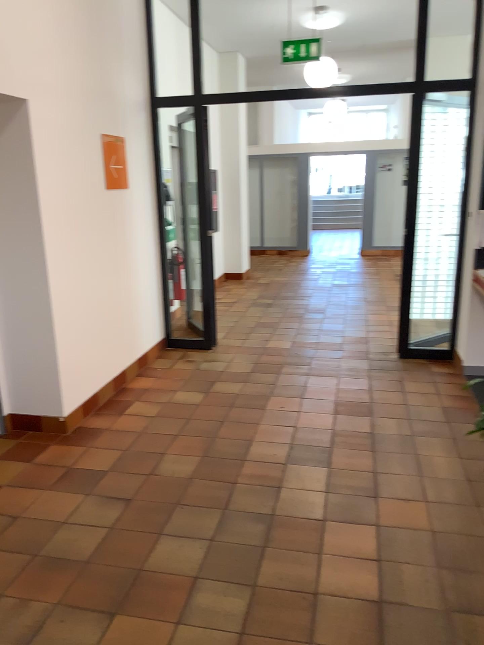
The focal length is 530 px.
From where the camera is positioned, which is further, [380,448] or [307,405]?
[307,405]

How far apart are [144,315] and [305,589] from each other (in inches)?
124

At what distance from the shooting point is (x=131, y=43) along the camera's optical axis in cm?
445

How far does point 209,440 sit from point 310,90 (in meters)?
3.14

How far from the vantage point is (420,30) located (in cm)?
427

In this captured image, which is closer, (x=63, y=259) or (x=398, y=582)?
(x=398, y=582)

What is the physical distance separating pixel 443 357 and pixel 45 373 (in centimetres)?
339

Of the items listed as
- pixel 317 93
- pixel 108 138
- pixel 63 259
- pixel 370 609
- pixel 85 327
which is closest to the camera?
pixel 370 609

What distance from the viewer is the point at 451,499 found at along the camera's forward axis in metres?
2.76

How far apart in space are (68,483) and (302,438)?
4.72ft

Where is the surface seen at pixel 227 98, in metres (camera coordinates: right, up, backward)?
(-0.13, 1.94, -4.78)

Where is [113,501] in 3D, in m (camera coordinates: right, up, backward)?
(-0.67, -0.97, -2.80)

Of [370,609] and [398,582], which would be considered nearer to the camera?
[370,609]

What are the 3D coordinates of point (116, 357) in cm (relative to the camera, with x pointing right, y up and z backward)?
(-102, -35, -437)

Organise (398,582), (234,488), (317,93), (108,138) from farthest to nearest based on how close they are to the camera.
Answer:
1. (317,93)
2. (108,138)
3. (234,488)
4. (398,582)

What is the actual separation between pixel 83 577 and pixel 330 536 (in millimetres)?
1107

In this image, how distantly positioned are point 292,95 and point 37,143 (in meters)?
2.39

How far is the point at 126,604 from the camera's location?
211 centimetres

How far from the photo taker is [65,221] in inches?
138

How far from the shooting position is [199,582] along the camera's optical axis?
2230 millimetres

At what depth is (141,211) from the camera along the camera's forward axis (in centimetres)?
477

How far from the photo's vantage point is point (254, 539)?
8.16ft

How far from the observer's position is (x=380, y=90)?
4465 mm
